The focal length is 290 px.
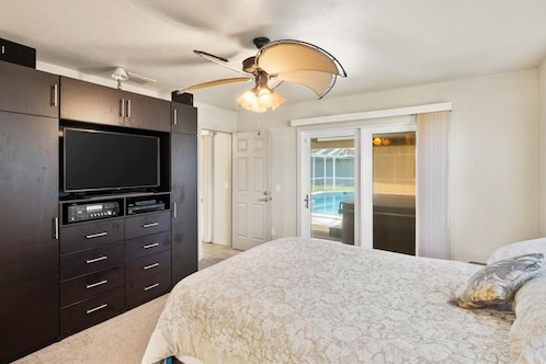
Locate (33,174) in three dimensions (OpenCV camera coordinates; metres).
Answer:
(-1.98, -0.06, 2.27)

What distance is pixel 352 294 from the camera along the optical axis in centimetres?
176

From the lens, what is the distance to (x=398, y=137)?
13.3 feet

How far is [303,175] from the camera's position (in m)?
4.74

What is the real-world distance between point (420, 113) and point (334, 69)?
90.3 inches

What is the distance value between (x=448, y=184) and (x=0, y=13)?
4.57 meters

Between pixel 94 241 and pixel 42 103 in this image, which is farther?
pixel 94 241

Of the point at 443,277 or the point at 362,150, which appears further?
the point at 362,150

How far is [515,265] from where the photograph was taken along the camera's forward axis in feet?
5.06

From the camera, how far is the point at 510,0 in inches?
73.1

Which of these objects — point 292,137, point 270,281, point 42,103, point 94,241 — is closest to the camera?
point 270,281

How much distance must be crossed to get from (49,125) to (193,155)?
1.65m

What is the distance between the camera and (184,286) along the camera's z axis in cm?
189

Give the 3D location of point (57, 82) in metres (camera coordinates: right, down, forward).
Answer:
(-1.88, -0.87, 2.37)

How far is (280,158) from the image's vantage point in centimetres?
494

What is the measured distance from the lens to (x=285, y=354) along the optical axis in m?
1.37

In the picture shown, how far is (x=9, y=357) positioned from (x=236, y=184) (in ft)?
12.2

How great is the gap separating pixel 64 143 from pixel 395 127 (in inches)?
153

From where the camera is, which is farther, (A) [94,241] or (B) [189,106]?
(B) [189,106]

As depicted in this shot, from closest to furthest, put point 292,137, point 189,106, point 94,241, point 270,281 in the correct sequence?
point 270,281 < point 94,241 < point 189,106 < point 292,137

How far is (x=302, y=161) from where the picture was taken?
15.5 ft

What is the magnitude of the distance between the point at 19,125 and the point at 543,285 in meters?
3.39

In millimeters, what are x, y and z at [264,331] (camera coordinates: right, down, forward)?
(-46, 729, 1461)
